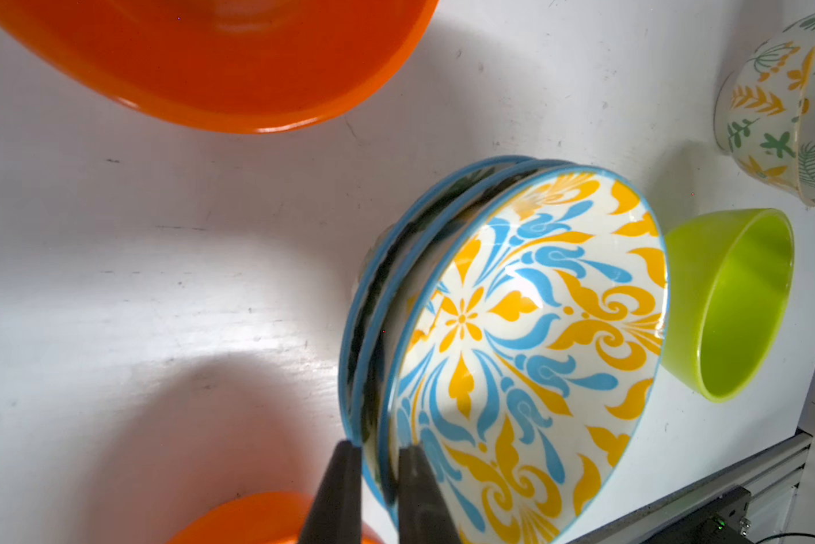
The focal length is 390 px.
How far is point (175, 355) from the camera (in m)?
0.142
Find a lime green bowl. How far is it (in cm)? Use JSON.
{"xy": [726, 340], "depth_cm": 26.4}
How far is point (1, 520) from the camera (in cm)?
12.7
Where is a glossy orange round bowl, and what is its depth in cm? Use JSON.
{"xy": [238, 16], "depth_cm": 12.0}
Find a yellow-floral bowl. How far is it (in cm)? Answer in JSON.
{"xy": [526, 324], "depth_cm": 16.5}
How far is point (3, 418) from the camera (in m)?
0.122
